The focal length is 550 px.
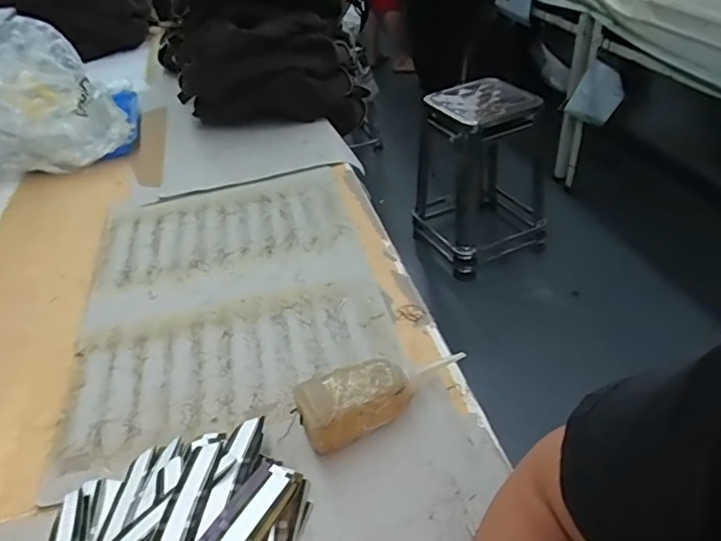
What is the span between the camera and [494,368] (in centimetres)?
177.8

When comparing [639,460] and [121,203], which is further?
[121,203]

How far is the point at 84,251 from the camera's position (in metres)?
0.81

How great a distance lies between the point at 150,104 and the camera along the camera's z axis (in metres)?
1.27

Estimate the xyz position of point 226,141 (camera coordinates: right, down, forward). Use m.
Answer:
(-0.254, -0.243, 1.072)

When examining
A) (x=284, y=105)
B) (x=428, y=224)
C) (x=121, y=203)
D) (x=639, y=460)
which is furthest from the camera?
(x=428, y=224)

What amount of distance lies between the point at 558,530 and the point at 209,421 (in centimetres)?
35.0

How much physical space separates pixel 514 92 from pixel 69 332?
126.4 centimetres

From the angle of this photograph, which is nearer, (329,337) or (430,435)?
(430,435)

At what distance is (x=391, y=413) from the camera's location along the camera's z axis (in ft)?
1.62

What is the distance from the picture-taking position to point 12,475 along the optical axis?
1.733 feet

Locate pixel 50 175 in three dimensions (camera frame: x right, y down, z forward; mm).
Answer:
(-534, -162, 984)

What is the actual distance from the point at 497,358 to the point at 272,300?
4.087 ft

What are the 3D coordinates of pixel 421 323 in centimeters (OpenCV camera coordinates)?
(7.0, 6.1, 62.6)

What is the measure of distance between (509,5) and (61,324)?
6.258 feet

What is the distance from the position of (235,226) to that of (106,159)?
356 mm

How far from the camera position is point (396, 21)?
269.1 centimetres

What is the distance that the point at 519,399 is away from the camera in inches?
70.41

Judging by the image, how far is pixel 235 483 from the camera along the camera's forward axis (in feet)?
1.47

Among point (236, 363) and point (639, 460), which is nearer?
point (639, 460)

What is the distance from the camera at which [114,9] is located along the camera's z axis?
1456 mm

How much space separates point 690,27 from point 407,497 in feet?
4.56

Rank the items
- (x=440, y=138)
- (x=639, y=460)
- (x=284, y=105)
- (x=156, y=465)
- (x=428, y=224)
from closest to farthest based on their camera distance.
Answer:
(x=639, y=460)
(x=156, y=465)
(x=284, y=105)
(x=440, y=138)
(x=428, y=224)
